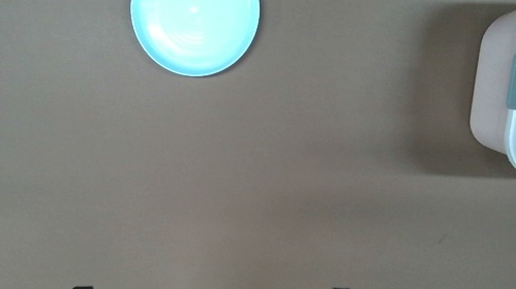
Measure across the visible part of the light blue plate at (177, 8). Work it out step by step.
Physical span ≈ 18.5 cm
Endpoints: (130, 8), (259, 8)
Span in pixels = 259 − 130 = 129 px
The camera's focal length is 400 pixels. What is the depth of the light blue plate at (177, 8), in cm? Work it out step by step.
Depth = focal length × physical span ÷ span in pixels = 400 × 18.5 ÷ 129 = 57.4 cm
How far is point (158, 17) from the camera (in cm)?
58.7
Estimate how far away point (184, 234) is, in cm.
66.2
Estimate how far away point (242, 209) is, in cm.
65.0
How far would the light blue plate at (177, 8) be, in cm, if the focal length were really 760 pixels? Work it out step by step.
Depth = focal length × physical span ÷ span in pixels = 760 × 18.5 ÷ 129 = 109.0 cm
